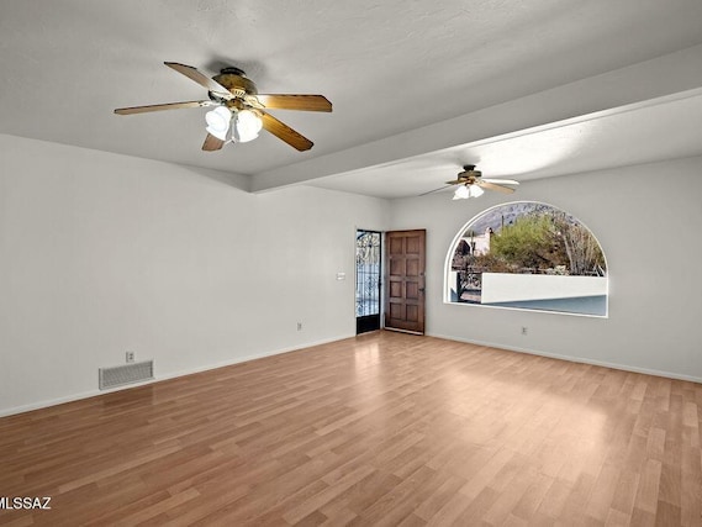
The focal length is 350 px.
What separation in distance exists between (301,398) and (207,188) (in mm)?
2902

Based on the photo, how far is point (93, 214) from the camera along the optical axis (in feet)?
12.0

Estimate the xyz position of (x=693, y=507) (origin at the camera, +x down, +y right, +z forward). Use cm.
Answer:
(145, 203, 218)

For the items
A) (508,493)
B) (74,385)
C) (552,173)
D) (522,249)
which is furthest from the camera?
(522,249)

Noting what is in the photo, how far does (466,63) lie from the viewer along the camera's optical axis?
2.11 meters

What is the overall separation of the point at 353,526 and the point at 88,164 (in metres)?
4.11

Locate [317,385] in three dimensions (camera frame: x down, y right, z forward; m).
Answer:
(1.40, -0.39, 4.03)

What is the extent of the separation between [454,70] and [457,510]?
8.57 feet

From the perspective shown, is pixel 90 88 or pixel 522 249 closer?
pixel 90 88

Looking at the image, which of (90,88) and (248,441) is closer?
(90,88)

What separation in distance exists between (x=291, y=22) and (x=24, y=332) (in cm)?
376

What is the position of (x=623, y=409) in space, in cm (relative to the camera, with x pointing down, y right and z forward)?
(143, 267, 357)

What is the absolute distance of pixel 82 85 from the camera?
7.41 feet

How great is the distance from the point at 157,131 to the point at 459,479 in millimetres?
3712

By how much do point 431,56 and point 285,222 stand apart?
3.78 meters

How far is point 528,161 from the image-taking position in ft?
14.4

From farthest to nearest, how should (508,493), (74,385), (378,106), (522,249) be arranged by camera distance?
1. (522,249)
2. (74,385)
3. (378,106)
4. (508,493)

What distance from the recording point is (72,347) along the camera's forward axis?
3.53 metres

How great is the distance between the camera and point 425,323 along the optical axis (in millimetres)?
6746

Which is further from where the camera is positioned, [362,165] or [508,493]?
[362,165]

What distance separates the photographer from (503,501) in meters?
2.17

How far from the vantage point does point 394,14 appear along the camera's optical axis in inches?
65.5

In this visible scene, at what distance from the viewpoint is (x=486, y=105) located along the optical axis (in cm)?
268
